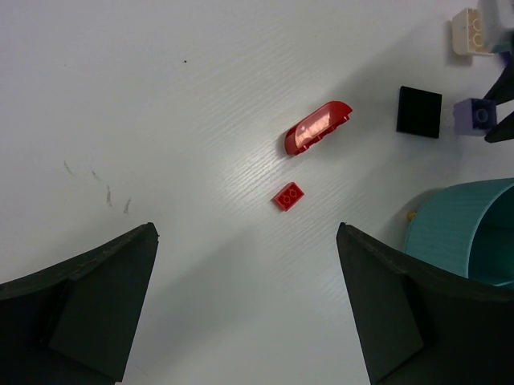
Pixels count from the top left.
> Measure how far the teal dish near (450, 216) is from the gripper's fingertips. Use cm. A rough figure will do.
19 centimeters
